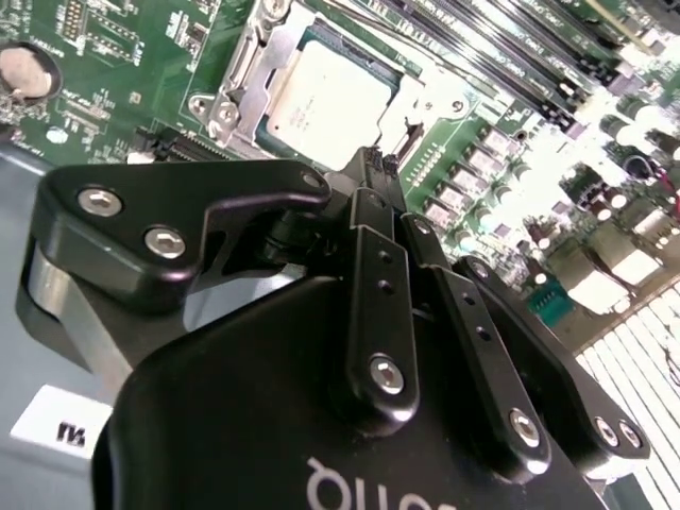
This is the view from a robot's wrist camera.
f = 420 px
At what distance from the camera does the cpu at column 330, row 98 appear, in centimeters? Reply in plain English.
The cpu at column 330, row 98 is at a depth of 17.1cm.
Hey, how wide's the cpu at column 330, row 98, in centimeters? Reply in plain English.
The cpu at column 330, row 98 measures 4.3cm across.
